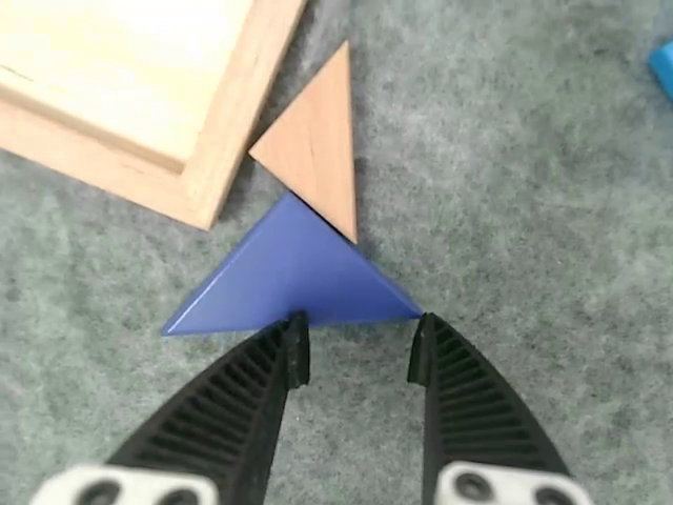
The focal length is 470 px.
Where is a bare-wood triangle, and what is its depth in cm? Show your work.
Location: (315, 142)
Edges: (253, 145), (352, 141)
Size in pixels = sqrt((352 - 253)^2 + (145 - 141)^2) = 99 px
Real size: about 2.3 cm
Distance from the camera = focal length * real size / size in pixels = 470 * 2.3 / 99 = 10.9 cm
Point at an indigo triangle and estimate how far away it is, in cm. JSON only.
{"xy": [289, 279], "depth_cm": 11.5}
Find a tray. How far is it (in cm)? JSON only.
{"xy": [227, 117], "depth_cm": 11.2}
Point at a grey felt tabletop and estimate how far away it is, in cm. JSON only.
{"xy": [547, 188], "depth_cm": 12.9}
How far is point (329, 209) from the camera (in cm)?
11.5
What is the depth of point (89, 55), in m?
0.111
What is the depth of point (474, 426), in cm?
8.7
